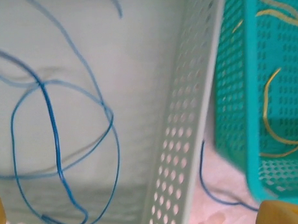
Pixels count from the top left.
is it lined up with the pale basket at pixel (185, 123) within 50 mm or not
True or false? False
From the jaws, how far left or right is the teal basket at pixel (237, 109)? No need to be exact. Right 108 mm
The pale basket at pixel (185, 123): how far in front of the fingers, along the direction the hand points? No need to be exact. 158 mm
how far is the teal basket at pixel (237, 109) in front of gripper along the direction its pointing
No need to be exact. 168 mm
